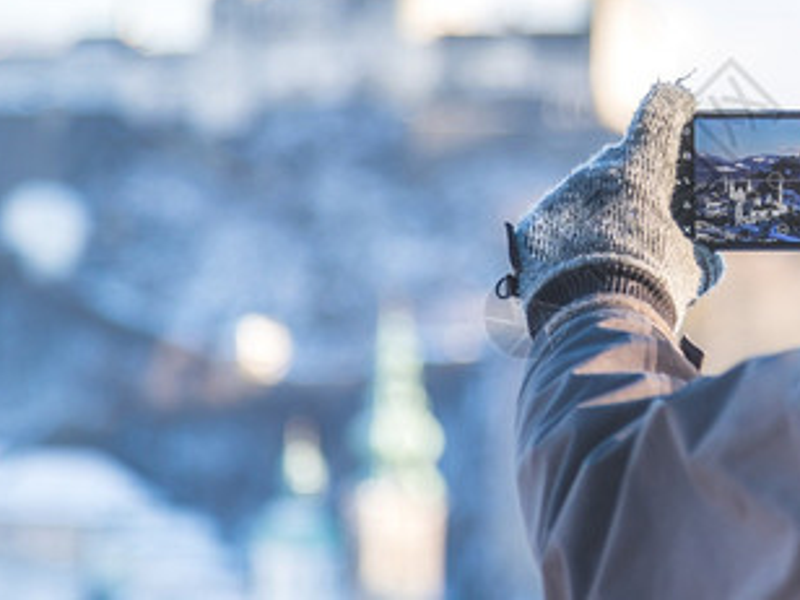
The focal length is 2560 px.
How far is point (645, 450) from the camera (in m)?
1.169
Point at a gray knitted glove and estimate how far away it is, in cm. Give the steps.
Position in the image: (616, 224)
Edges: (533, 333), (694, 100)
Size in pixels = √((694 - 533)² + (333 - 100)²) = 283 px
True size ≈ 15.6 cm
Distance = focal length · true size / size in pixels = 2560 · 15.6 / 283 = 141.1 cm
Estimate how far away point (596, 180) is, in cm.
143.6
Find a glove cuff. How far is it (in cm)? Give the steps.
Position in the image: (593, 287)
Edges: (531, 300), (658, 287)
Size in pixels = √((658 - 531)² + (300 - 287)²) = 128 px
True size ≈ 6.9 cm
Distance = focal length · true size / size in pixels = 2560 · 6.9 / 128 = 138.0 cm
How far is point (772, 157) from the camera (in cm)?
145.9
